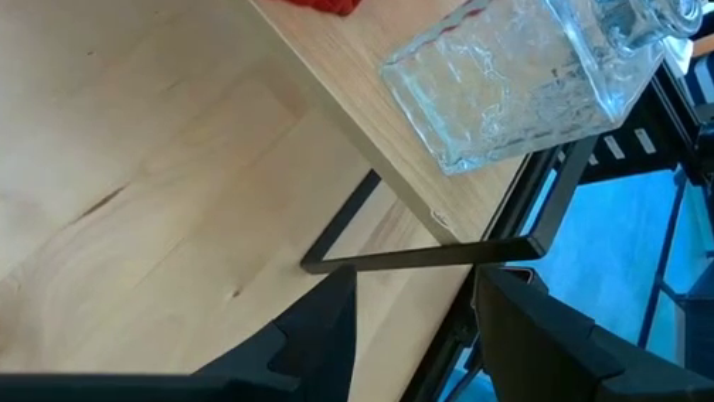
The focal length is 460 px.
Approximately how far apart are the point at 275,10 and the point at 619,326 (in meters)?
2.293

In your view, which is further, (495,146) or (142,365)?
(142,365)

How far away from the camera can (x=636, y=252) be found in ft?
7.134

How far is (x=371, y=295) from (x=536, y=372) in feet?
0.834

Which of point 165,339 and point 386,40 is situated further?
point 165,339

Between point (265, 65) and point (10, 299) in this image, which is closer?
point (10, 299)

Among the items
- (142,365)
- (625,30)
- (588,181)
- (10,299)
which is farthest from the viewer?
(588,181)

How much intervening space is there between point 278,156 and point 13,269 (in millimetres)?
150

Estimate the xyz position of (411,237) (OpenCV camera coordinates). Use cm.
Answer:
(4.2, 2.8, 35.0)

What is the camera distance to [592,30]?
0.394 ft

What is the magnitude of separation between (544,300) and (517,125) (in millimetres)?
78

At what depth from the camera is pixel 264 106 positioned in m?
0.300

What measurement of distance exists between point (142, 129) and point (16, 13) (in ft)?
0.260

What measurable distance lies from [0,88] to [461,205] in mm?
226

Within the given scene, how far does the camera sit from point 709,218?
2641 millimetres

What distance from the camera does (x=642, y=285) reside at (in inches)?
85.14

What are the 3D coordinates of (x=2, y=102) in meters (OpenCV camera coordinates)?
(-0.171, -0.048, 0.226)

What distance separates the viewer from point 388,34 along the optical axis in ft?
0.575

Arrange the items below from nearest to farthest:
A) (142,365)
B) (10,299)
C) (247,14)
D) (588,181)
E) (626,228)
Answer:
(247,14) < (10,299) < (142,365) < (588,181) < (626,228)

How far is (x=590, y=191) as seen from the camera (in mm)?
2015

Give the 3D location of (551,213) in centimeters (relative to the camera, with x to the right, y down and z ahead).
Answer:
(6.8, 0.4, 15.8)

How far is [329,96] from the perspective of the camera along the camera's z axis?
159 mm

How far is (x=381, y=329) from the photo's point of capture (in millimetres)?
324
